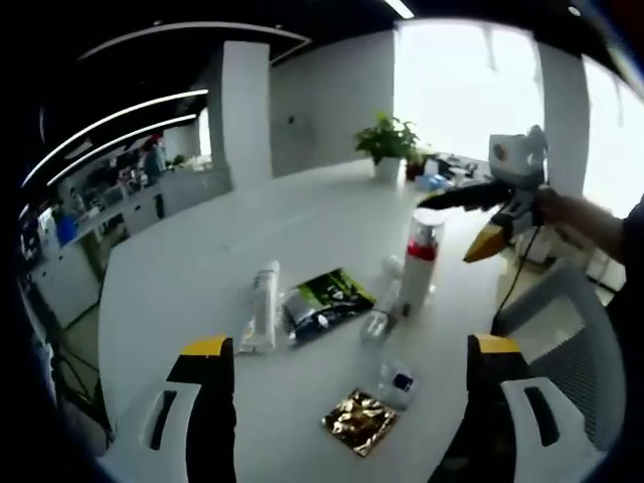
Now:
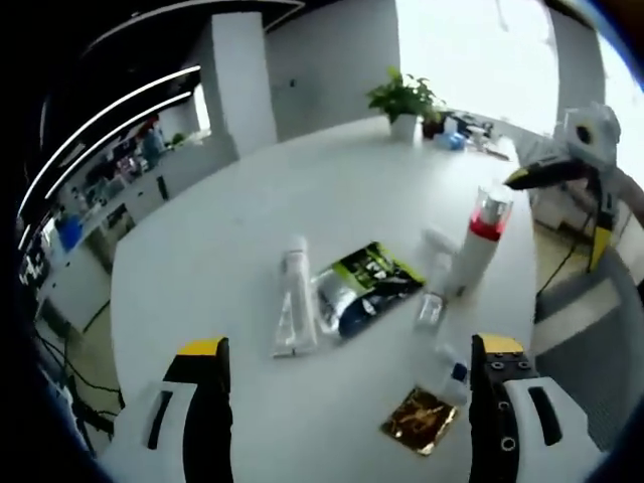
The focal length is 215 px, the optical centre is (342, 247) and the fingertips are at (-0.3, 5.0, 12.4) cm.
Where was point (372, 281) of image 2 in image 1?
[330, 300]
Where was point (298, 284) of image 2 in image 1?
[266, 298]
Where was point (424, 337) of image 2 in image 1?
[370, 348]
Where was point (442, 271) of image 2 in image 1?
[392, 294]
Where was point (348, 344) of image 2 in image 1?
[302, 349]
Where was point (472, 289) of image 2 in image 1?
[417, 310]
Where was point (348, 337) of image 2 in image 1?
[303, 343]
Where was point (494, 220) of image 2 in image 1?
[428, 243]
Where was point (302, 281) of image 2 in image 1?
[269, 295]
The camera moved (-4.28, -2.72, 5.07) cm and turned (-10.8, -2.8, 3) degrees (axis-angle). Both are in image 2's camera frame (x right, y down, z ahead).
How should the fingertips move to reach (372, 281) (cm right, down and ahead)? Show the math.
Same point in image 1: (330, 300)
Lens distortion: small
With the camera's turn undone = (330, 300) rotated by (10.8, 2.8, -3) degrees = (342, 259)
Disparity in x = 342 - 372 = -30 px
Pixels from centre = 342 - 342 = 0 px
Depth = (focal length * move right - pixels from centre * move ahead) / disparity = (215 * (-4.28) - 0 * 5.07) / (-30) = (-920.2 - 0) / (-30) = -920.2 / (-30) = 30.7 cm
Right of the camera = (x - centre x) * depth / focal length = (372 - 342) * 30.7 / 215 = 4.3 cm
Down from the camera = (y - centre y) * depth / focal length = (281 - 247) * 30.7 / 215 = 4.9 cm
Offset = (right, down, depth) - fingertips = (4.3, 4.9, 30.7) - (-0.3, 5.0, 12.4) = (4.6, -0.1, 18.3) cm
Would closing now pinch that exact spot? no
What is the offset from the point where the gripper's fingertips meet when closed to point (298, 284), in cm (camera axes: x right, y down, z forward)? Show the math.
Same point in image 1: (266, 298)
Lens distortion: too large to triangulate
Estimated depth: about 28.1 cm
Right of the camera: about -5.9 cm
Down from the camera: about 5.0 cm
Offset = (right, down, depth) - fingertips = (-5.9, 5.0, 28.1) - (-0.3, 5.0, 12.4) = (-5.6, 0.0, 15.7) cm
Would closing now pinch that exact spot? no
